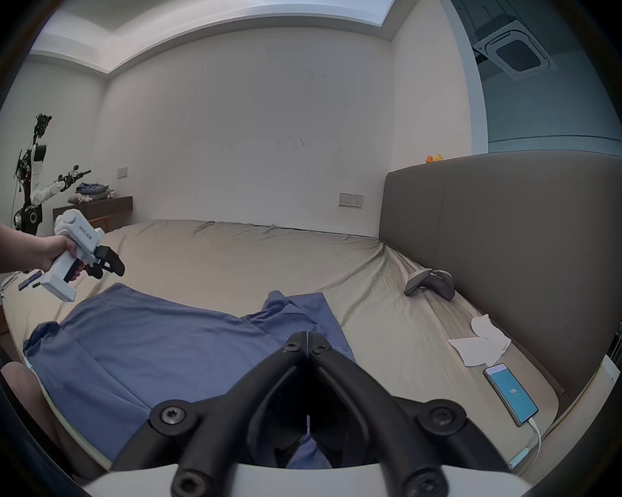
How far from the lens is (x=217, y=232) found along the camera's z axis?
3.677ft

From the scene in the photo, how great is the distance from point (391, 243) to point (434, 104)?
881mm

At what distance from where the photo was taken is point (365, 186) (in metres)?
1.380

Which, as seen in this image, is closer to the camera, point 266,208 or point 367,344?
point 367,344

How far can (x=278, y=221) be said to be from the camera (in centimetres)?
144.3

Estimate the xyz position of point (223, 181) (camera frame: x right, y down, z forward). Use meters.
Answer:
(-0.663, -0.515, 1.343)

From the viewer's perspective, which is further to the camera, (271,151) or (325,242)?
(271,151)

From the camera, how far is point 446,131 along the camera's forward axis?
2.224 feet

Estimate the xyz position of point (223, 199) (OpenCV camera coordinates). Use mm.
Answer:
(-670, -376, 1383)

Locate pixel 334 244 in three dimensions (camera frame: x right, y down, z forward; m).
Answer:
(0.133, -0.025, 1.104)

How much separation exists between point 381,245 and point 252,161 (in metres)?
1.082

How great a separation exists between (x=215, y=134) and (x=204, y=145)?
123 millimetres

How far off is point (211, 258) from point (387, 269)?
714 mm

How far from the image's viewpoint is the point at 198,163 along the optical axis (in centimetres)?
128.9

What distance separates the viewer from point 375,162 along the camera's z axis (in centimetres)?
133.0

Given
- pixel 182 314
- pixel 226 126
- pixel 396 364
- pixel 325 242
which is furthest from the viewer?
pixel 226 126

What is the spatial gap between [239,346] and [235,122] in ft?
4.989

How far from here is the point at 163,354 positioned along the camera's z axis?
0.246m

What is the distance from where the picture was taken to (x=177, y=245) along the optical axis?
0.813m

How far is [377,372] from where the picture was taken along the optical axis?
27.9 cm

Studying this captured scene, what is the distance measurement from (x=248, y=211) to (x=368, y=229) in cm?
92.7

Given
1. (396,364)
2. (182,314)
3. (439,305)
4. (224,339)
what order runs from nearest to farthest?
(396,364) → (224,339) → (182,314) → (439,305)

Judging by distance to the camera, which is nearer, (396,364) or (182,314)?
(396,364)
